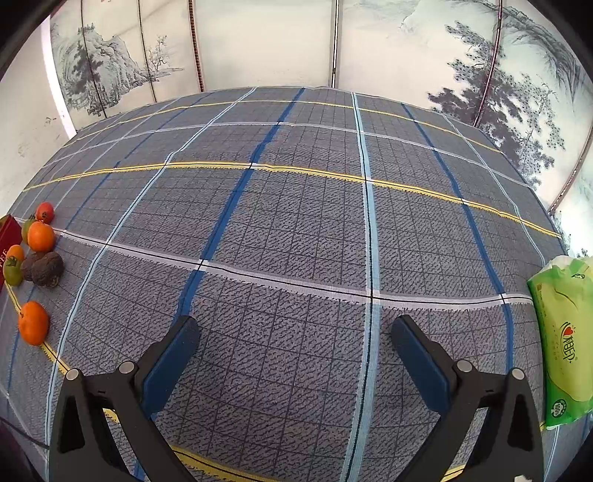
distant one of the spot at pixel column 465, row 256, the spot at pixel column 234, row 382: the spot at pixel column 465, row 256
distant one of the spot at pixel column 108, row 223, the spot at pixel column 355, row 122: the spot at pixel column 355, row 122
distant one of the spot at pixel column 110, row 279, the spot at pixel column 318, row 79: the spot at pixel column 318, row 79
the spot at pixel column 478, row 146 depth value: 28.0 cm
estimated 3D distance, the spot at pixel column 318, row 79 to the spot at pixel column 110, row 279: 80.3 cm
